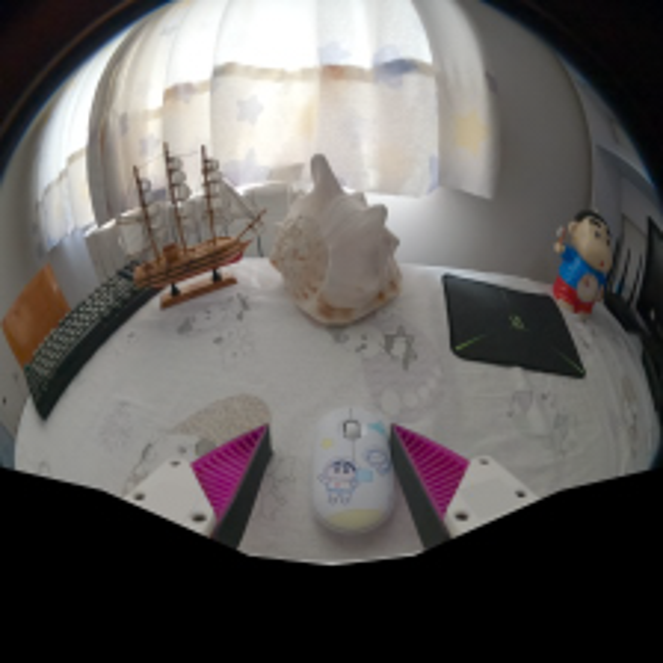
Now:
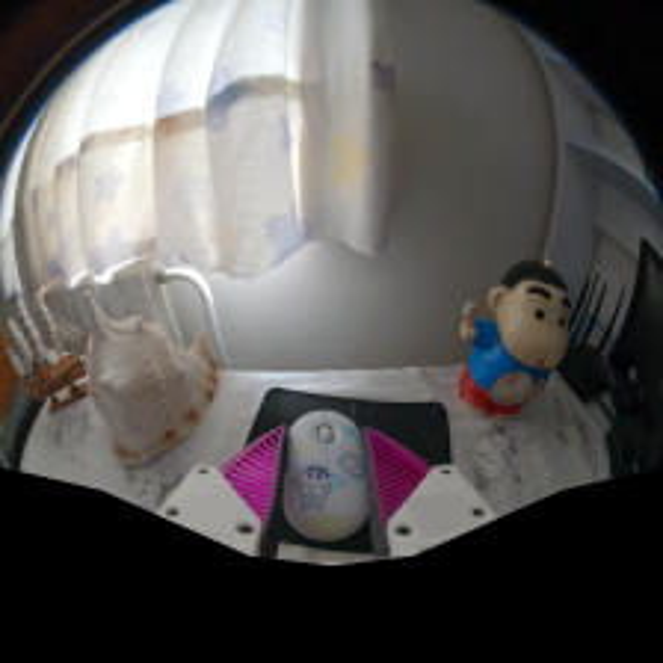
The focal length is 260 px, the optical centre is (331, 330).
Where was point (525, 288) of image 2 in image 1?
[587, 220]
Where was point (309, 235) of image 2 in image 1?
[439, 180]
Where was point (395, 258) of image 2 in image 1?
[493, 208]
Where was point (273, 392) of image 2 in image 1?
[448, 277]
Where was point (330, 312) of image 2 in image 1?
[443, 246]
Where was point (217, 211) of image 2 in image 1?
[389, 144]
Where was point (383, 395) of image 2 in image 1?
[516, 287]
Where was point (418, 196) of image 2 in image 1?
[509, 166]
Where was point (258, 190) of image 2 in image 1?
[426, 136]
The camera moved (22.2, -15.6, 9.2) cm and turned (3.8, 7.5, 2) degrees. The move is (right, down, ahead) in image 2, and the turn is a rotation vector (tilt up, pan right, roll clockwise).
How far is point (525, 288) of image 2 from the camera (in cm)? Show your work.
In image 1: (587, 220)
Lens distortion: too large to triangulate
Estimated depth: about 22.6 cm
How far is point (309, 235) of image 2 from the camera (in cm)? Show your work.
In image 1: (439, 180)
Lens distortion: too large to triangulate
Estimated depth: about 47.1 cm
